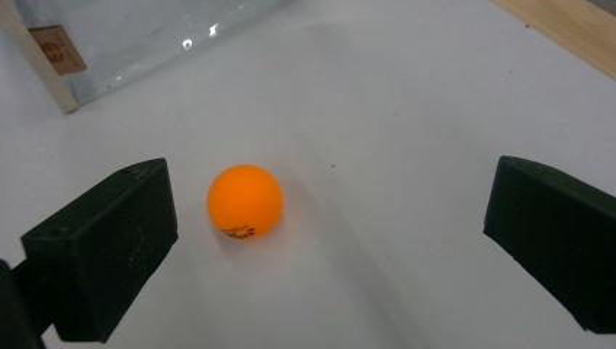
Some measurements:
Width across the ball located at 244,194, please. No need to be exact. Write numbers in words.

Four centimetres

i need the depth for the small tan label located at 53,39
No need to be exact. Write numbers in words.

Nineteen centimetres

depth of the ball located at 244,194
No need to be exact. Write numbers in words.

Fifteen centimetres

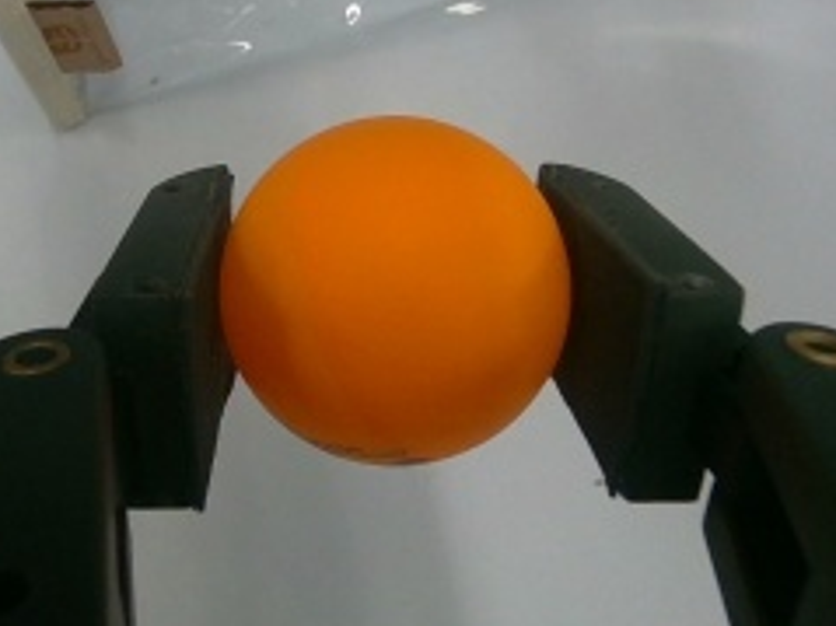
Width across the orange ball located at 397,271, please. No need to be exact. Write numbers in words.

Four centimetres

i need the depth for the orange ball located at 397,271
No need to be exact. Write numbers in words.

Eight centimetres

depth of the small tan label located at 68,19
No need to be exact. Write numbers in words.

Twenty centimetres

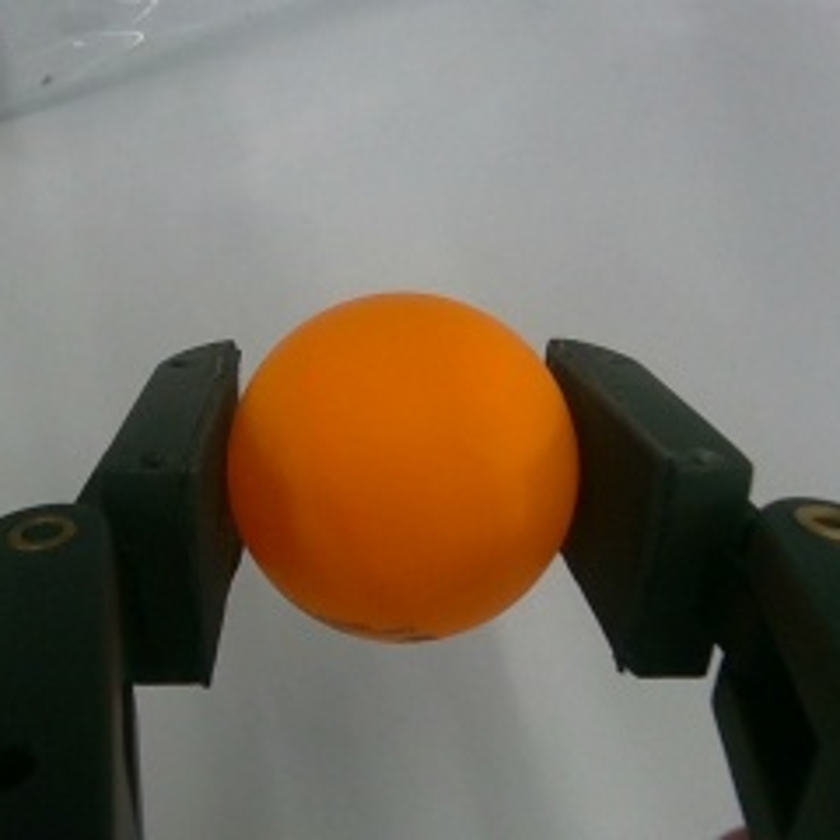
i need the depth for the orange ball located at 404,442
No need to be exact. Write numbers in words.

Eight centimetres

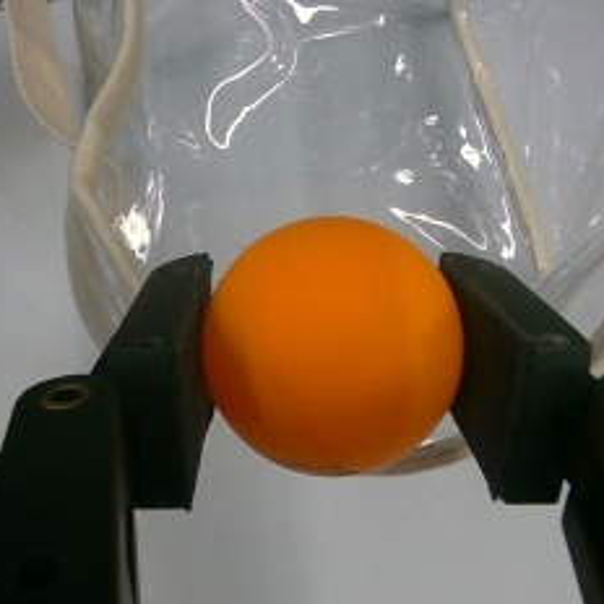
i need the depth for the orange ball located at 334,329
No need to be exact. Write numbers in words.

Eight centimetres

